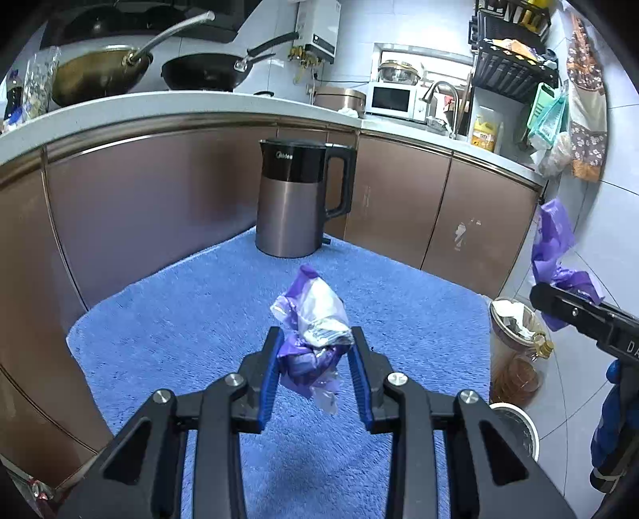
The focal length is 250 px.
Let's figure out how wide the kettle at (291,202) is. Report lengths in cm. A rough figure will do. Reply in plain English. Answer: Measured across, the kettle at (291,202) comes to 19 cm.
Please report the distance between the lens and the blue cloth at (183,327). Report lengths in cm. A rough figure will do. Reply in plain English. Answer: The camera is separated from the blue cloth at (183,327) by 31 cm.
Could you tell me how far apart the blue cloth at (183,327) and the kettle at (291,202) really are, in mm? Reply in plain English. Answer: The segment joining the blue cloth at (183,327) and the kettle at (291,202) has a length of 291 mm.
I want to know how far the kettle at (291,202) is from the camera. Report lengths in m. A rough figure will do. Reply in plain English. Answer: The kettle at (291,202) appears at a camera distance of 0.45 m.
